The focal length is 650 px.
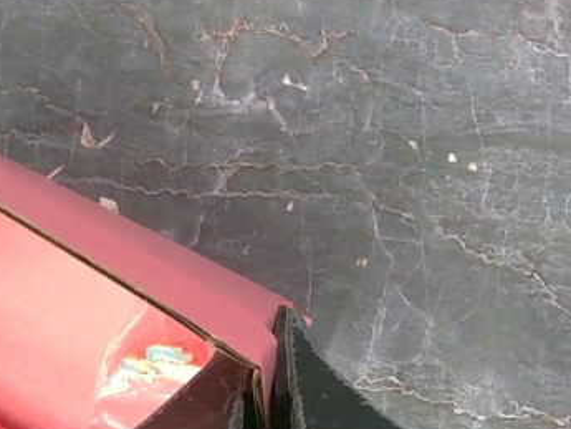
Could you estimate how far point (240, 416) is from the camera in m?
0.085

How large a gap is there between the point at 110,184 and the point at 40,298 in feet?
0.148

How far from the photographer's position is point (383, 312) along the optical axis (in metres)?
0.211

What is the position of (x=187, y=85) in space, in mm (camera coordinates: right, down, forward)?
(-34, -44, 224)

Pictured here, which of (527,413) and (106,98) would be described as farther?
(106,98)

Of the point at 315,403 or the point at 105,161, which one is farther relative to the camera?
the point at 105,161

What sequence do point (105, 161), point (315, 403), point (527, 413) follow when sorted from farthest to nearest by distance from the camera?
point (105, 161) → point (527, 413) → point (315, 403)

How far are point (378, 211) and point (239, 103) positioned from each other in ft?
0.195

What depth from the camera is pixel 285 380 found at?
9.9 cm

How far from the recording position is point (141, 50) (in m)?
0.227

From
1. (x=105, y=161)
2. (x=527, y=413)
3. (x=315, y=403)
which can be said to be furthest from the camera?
(x=105, y=161)

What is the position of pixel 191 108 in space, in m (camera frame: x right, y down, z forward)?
(-0.032, -0.036, 0.223)

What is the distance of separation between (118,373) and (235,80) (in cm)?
10.6

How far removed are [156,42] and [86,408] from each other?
126mm

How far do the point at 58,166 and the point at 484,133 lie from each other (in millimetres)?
145

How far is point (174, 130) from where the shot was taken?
22.3cm

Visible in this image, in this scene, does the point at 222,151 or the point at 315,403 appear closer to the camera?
the point at 315,403

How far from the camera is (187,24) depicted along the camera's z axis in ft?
0.741

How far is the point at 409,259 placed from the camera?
0.212m

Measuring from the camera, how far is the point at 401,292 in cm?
21.1

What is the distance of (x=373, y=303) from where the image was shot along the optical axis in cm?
21.2

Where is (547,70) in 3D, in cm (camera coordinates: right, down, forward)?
(8.5, -4.7, 21.3)

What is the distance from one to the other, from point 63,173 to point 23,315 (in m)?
0.051
